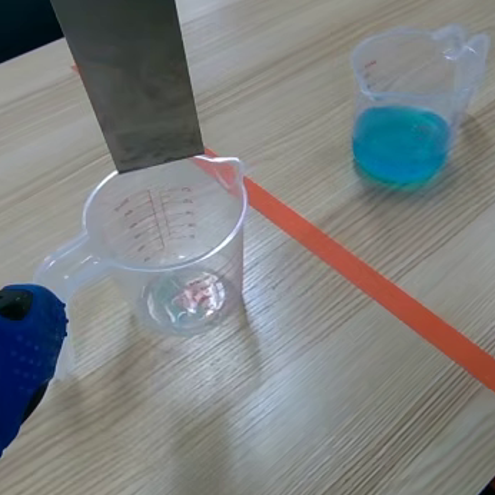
Do you know how wide the blue-liquid cup near (418, 77) is?
a: 23 centimetres b: 16 centimetres c: 8 centimetres d: 11 centimetres
Answer: c
Judging by the image, how wide do you think the blue liquid near (399, 142) is?
a: 7 centimetres b: 12 centimetres c: 3 centimetres d: 4 centimetres
Answer: a
Please tell me the depth of the blue liquid near (399, 142) as seen from the camera.
a: 114 centimetres b: 41 centimetres c: 24 centimetres d: 68 centimetres
Answer: b
Determine the distance from the blue-liquid cup near (418, 77) to the blue liquid near (399, 142).
a: 14 centimetres b: 8 centimetres
Answer: b
